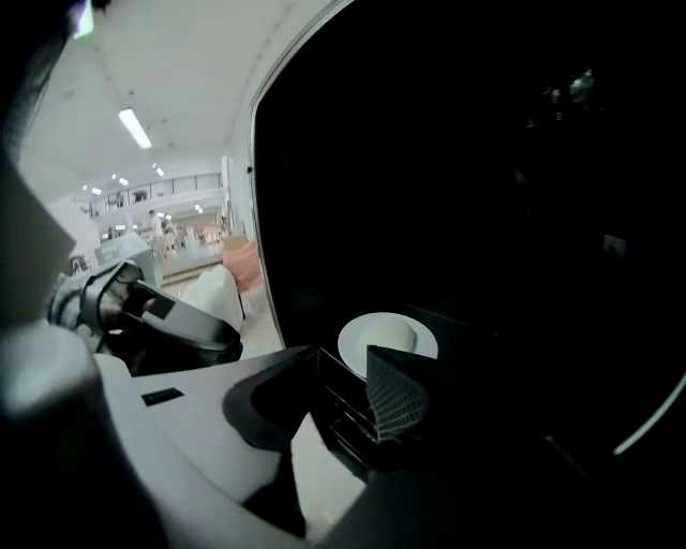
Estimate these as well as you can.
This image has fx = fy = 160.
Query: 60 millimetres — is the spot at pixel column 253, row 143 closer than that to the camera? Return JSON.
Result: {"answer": false}
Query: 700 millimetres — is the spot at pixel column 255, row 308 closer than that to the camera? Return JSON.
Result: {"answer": false}
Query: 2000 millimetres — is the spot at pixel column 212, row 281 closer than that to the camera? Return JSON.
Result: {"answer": true}
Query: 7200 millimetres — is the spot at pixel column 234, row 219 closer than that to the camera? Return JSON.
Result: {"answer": true}
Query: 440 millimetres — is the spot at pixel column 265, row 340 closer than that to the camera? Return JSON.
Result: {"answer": false}
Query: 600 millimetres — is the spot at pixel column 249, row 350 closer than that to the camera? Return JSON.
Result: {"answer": false}
